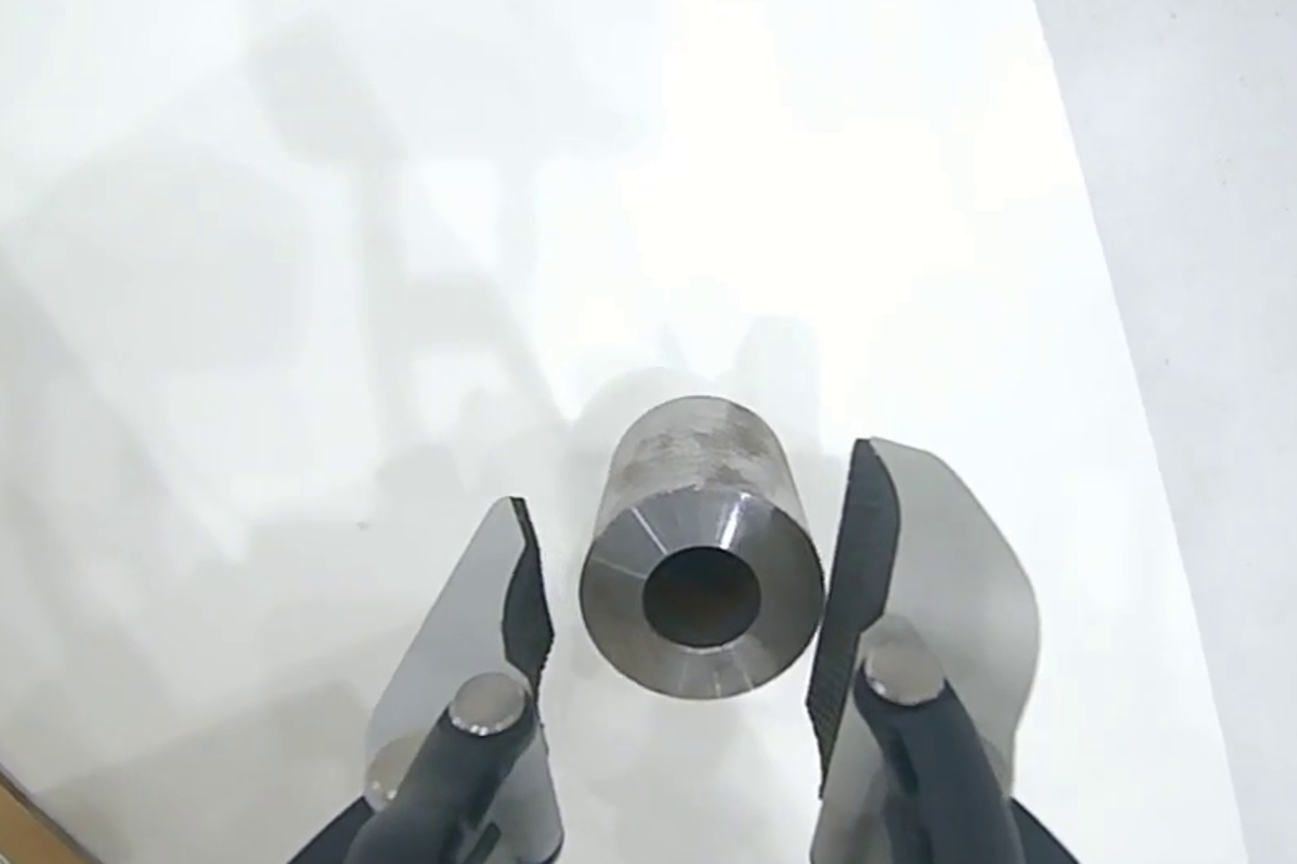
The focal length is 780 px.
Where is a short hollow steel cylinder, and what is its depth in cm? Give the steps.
Position in the image: (701, 589)
Edge pixels: (592, 547), (814, 547)
Apparent size = 814 - 592 = 222 px
Physical size ≈ 3.0 cm
Depth = focal length · physical size / apparent size = 780 · 3.0 / 222 = 10.5 cm
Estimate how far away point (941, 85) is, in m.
0.135
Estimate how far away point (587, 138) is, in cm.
14.0
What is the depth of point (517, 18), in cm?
13.1
